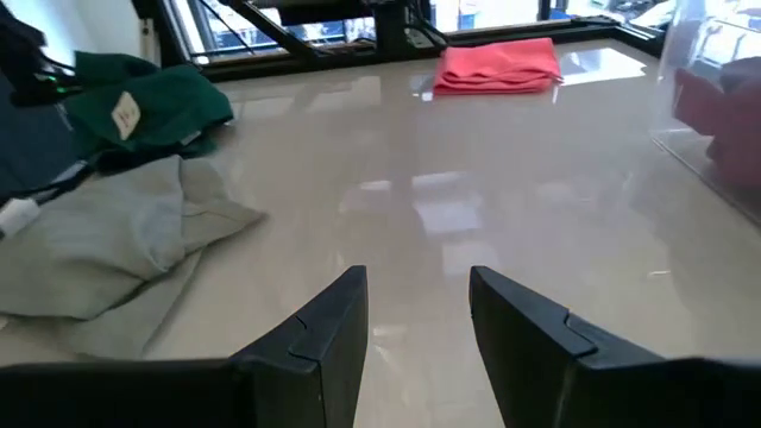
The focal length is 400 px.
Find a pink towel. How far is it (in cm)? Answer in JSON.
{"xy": [500, 62], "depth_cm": 54.0}
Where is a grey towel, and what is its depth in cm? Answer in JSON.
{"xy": [107, 249], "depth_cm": 26.1}
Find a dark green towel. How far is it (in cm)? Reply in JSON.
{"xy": [150, 101], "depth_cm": 40.7}
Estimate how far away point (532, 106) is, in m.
0.458
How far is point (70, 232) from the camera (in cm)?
27.4
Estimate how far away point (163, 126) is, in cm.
39.5
